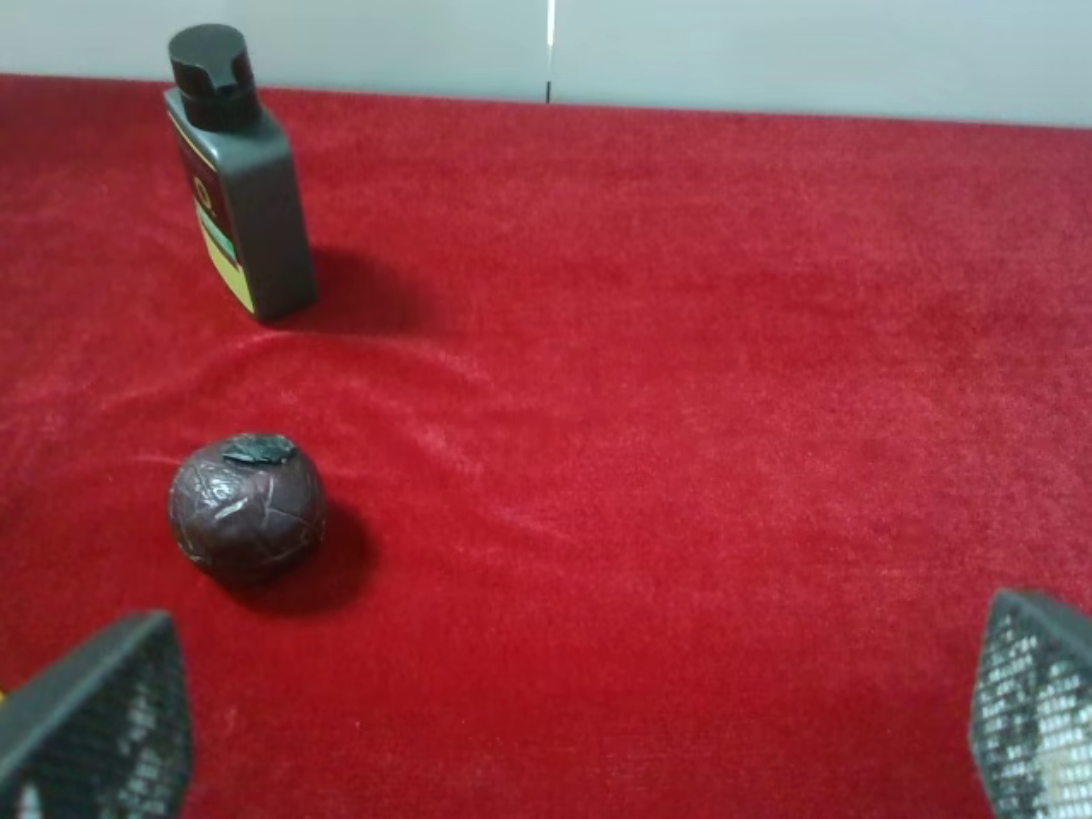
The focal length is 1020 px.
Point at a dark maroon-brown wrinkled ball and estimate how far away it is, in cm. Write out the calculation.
Location: (248, 499)
Endpoints: (174, 533), (321, 484)
Size in pixels = sqrt((321 - 174)^2 + (533 - 484)^2) = 155 px
Actual size: about 5.7 cm
Distance = focal length * actual size / size in pixels = 1020 * 5.7 / 155 = 37.5 cm
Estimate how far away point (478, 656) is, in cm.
40.3
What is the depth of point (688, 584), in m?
0.427
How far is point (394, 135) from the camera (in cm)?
62.2
